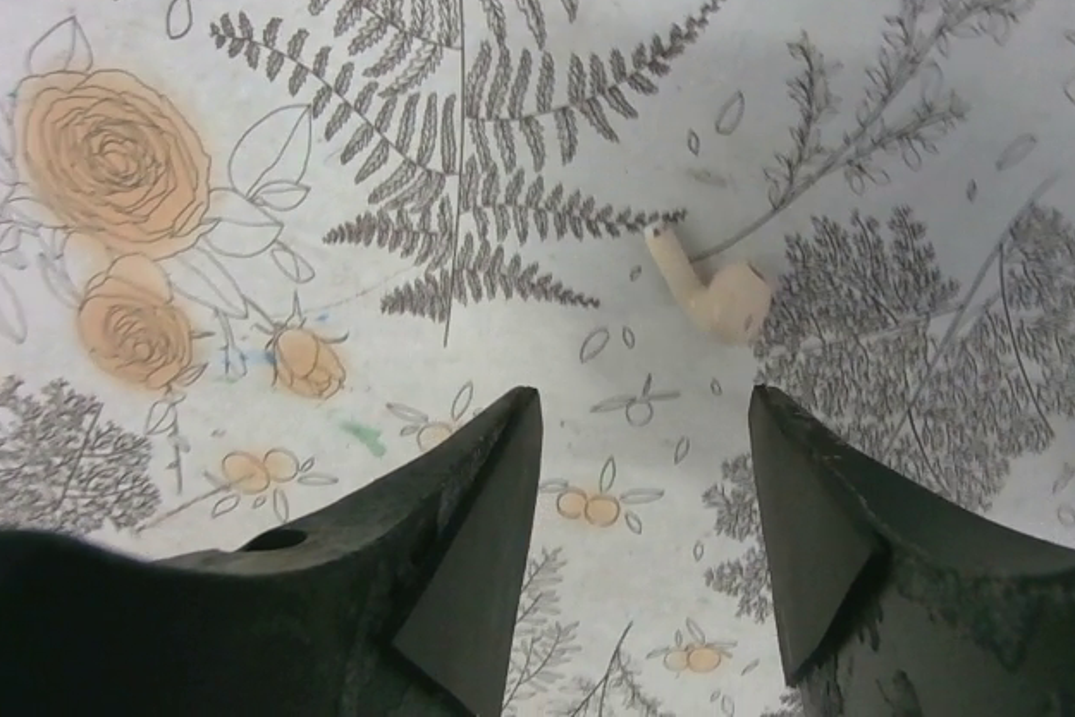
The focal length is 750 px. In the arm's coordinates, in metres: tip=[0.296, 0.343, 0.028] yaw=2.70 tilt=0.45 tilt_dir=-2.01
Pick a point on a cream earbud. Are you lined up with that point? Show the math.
Cream earbud: pixel (724, 305)
Spot straight below the gripper: (645, 347)
Gap right in the image ≈ 0.017 m
Gap up in the image ≈ 0.010 m
Image right, in the arm's axes = (cos(yaw), sin(yaw)) = (cos(2.70), sin(2.70)) = (-0.904, 0.427)
Image up, in the arm's axes = (-sin(yaw), cos(yaw)) = (-0.427, -0.904)
Move = gap right · image right + gap up · image up = 0.017 · (-0.904, 0.427) + 0.010 · (-0.427, -0.904) = (-0.020, -0.002) m
Goal = tip + move = (0.296, 0.343) + (-0.020, -0.002) = (0.276, 0.341) m
Length of the move = √((-0.020)² + (-0.002)²) = 0.02010 m
Lined up (within 0.02 m)? 0.02010 ≥ 0.02, so no
